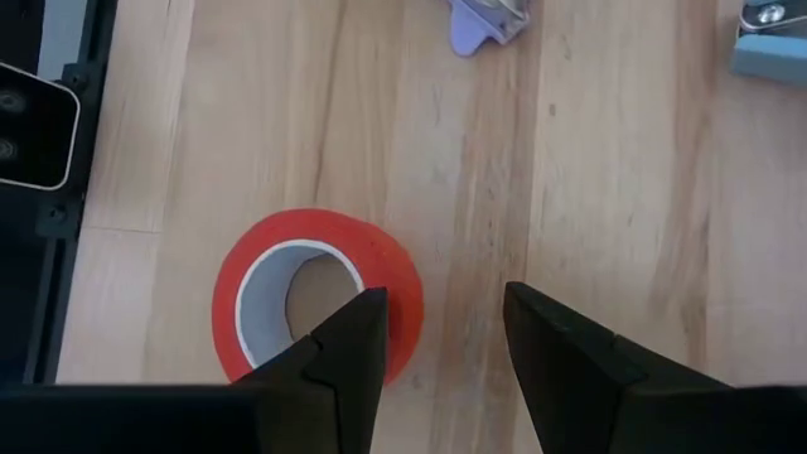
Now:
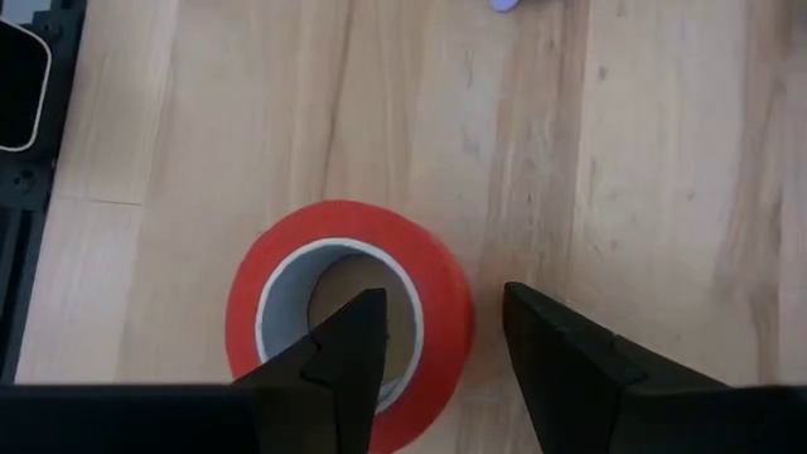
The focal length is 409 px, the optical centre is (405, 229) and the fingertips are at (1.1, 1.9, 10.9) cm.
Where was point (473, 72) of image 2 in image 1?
[440, 111]
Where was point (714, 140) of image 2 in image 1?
[650, 170]
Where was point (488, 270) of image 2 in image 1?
[454, 286]
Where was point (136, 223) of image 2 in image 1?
[154, 249]
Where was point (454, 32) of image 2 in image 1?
[424, 75]
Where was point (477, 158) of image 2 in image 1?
[445, 187]
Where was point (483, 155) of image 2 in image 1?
[450, 185]
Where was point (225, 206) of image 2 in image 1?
[229, 231]
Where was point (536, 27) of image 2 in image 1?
[494, 70]
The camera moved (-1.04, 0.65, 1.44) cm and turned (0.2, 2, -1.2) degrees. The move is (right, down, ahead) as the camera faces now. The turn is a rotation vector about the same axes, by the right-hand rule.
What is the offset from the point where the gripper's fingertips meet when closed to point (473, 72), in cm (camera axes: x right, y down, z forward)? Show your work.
Match in image 1: (440, 111)
Lens distortion: small
Corrected for the turn = (440, 111) rotated by (-0.2, -2, 1.2) degrees = (428, 113)
Parallax in x = 428 - 473 = -45 px
Pixels from centre = 428 - 405 = 23 px
Depth = (focal length · move right - pixels from centre · move ahead) / parallax = (409 · (-1.04) - 23 · 1.44) / (-45) = (-425.36 - 33.12) / (-45) = -458.48 / (-45) = 10.2 cm
Right of the camera = (x - centre x) · depth / focal length = (473 - 405) · 10.2 / 409 = 1.7 cm
Down from the camera = (y - centre y) · depth / focal length = (72 - 229) · 10.2 / 409 = -3.9 cm
From the fingertips = (right, down, depth) - fingertips = (1.7, -3.9, 10.2) - (1.1, 1.9, 10.9) = (0.6, -5.8, -0.7) cm
Would the fingertips close on that exact spot? no
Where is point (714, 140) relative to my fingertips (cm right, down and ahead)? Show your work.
Match in image 1: (650, 170)
Lens distortion: small
Corrected for the turn = (650, 170) rotated by (-0.2, -2, 1.2) degrees = (632, 178)
Parallax in x = 632 - 714 = -82 px
Pixels from centre = 632 - 405 = 227 px
Depth = (focal length · move right - pixels from centre · move ahead) / parallax = (409 · (-1.04) - 227 · 1.44) / (-82) = (-425.36 - 326.88) / (-82) = -752.24 / (-82) = 9.2 cm
Right of the camera = (x - centre x) · depth / focal length = (714 - 405) · 9.2 / 409 = 7.0 cm
Down from the camera = (y - centre y) · depth / focal length = (140 - 229) · 9.2 / 409 = -2.0 cm
From the fingertips = (right, down, depth) - fingertips = (7.0, -2.0, 9.2) - (1.1, 1.9, 10.9) = (5.9, -3.9, -1.7) cm
Would the fingertips close on that exact spot? no
